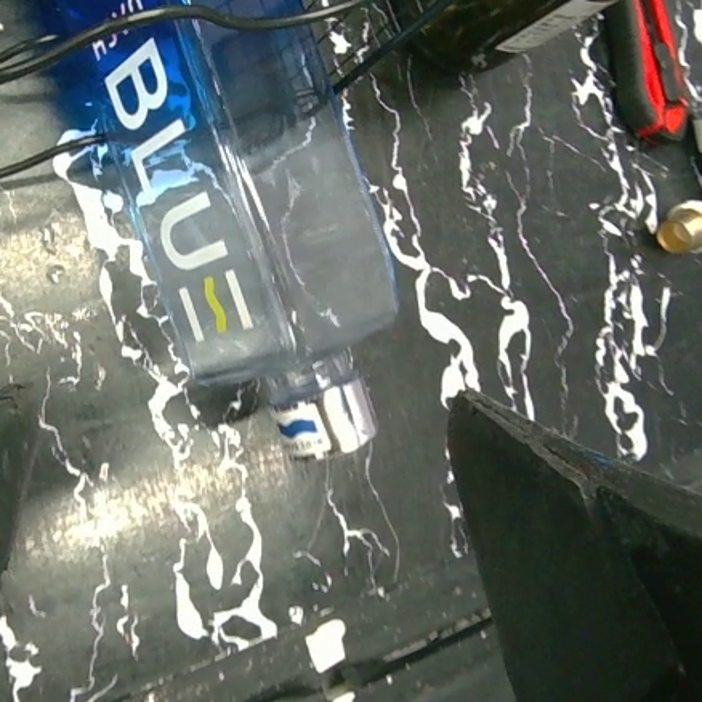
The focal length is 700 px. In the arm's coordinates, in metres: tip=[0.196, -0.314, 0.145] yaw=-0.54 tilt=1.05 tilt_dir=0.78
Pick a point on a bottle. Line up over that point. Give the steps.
Bottle: pixel (228, 161)
Spot straight below the gripper: (111, 406)
Offset right in the picture ≈ 0.014 m
Offset up in the picture ≈ 0.070 m
Picture right, in the arm's axes = (cos(yaw), sin(yaw)) = (cos(-0.54), sin(-0.54)) = (0.858, -0.514)
Picture up, in the arm's axes = (-sin(yaw), cos(yaw)) = (0.514, 0.858)
Move = offset right × picture right + offset up × picture up = 0.014 × (0.858, -0.514) + 0.070 × (0.514, 0.858) = (0.048, 0.053) m
New position = tip + move = (0.196, -0.314) + (0.048, 0.053) = (0.244, -0.261) m
Length of the move = √(0.048² + 0.053²) = 0.072 m
Lined up before the move (within 0.02 m)? 0.072 ≥ 0.02, so no
